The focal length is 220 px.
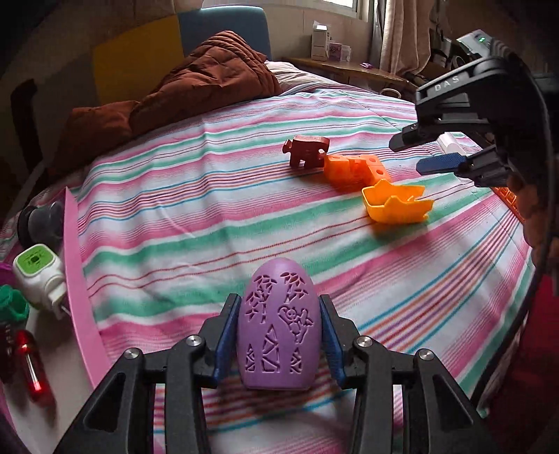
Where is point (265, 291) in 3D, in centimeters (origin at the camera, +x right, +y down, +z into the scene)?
(-0.6, 2.3, 10.1)

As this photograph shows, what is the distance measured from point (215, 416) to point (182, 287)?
0.084 metres

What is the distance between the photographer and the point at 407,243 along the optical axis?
155mm

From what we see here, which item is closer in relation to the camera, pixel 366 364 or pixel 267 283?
pixel 366 364

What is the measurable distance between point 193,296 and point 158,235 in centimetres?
6.7

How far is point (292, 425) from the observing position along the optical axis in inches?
3.17

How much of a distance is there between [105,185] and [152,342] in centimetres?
20.7

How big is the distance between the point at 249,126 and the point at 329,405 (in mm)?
323

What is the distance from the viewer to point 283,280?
104 mm

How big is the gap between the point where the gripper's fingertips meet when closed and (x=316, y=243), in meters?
0.051

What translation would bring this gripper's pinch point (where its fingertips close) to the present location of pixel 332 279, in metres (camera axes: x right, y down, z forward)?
(0.036, -0.012, 0.006)

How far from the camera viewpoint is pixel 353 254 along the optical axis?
149 millimetres

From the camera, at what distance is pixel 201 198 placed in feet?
0.606

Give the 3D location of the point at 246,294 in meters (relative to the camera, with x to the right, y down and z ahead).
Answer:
(-0.016, 0.025, 0.105)

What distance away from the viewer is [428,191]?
7.88 inches

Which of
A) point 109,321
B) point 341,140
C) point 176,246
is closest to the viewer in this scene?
point 109,321

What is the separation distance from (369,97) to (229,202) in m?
0.503

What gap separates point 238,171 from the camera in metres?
0.208

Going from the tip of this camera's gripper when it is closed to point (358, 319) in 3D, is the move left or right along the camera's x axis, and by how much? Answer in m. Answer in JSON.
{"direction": "right", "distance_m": 0.049}

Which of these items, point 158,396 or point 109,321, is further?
point 109,321

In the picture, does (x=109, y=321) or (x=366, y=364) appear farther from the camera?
(x=109, y=321)

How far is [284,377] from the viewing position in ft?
0.249

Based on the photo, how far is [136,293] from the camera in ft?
0.404

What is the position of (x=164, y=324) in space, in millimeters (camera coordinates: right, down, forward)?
(-70, 50, 113)

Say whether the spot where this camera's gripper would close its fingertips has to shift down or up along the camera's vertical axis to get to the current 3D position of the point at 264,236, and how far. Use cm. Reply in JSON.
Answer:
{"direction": "up", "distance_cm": 4.0}

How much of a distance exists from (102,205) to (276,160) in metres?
0.198

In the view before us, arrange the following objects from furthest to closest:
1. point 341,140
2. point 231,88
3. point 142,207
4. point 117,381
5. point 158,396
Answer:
point 231,88 > point 341,140 > point 142,207 > point 158,396 > point 117,381
